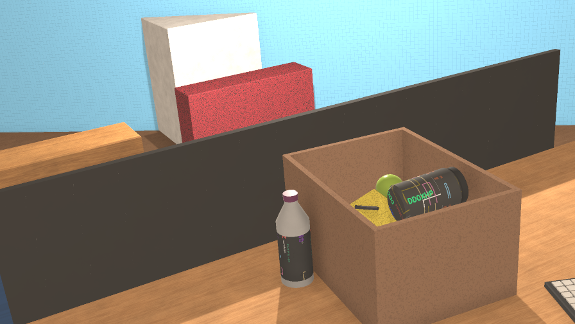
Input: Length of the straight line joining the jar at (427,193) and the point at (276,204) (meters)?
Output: 0.59 m
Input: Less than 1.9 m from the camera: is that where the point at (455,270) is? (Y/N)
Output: Y
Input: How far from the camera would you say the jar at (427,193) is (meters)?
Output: 1.32 m
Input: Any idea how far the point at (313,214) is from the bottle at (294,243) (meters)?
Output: 0.07 m
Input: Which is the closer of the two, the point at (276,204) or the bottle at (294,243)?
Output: The bottle at (294,243)
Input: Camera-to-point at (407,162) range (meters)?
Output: 1.61 m
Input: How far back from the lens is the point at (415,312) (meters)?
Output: 1.26 m
